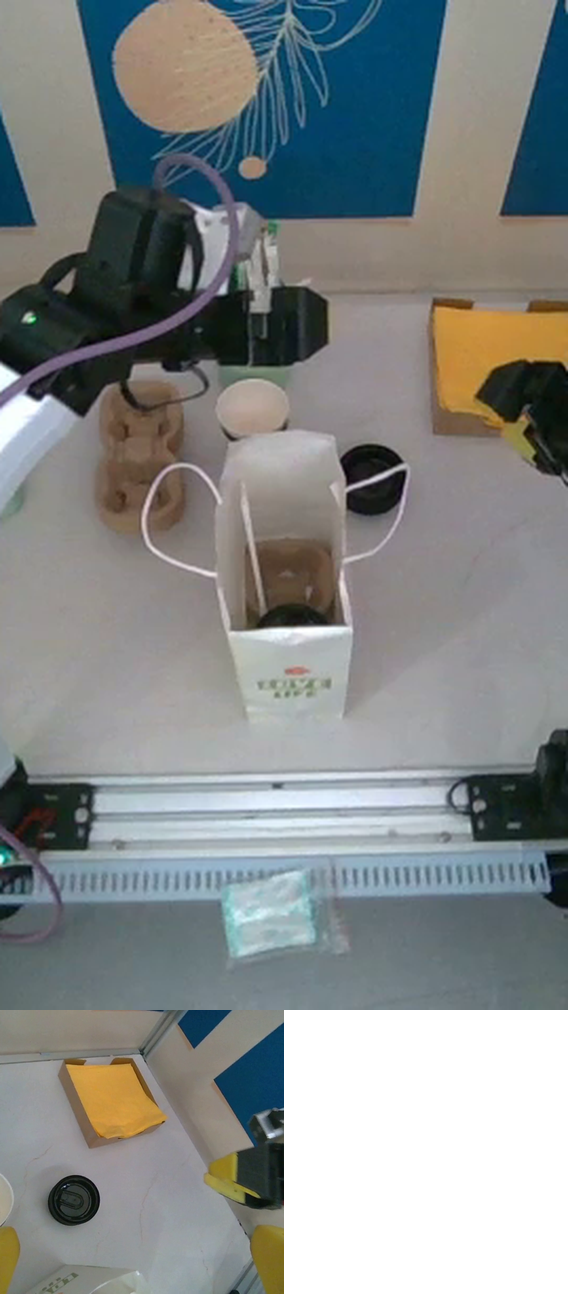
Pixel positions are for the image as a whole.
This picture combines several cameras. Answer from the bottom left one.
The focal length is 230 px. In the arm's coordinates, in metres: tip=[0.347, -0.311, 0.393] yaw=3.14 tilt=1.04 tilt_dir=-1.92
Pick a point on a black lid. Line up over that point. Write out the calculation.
Black lid: at (74, 1199)
Going straight down, the gripper lands at: (21, 1268)
Offset right in the picture ≈ 0.065 m
Offset up in the picture ≈ 0.117 m
Picture right, in the arm's axes = (cos(yaw), sin(yaw)) = (cos(3.14), sin(3.14)) = (-1.000, 0.002)
Picture up, in the arm's axes = (-sin(yaw), cos(yaw)) = (-0.002, -1.000)
Move = offset right × picture right + offset up × picture up = 0.065 × (-1.000, 0.002) + 0.117 × (-0.002, -1.000) = (-0.065, -0.117) m
New position = tip + move = (0.347, -0.311) + (-0.065, -0.117) = (0.282, -0.428) m
Length of the move = √((-0.065)² + (-0.117)²) = 0.134 m
Lined up to begin with (within 0.02 m)? 0.134 ≥ 0.02, so no
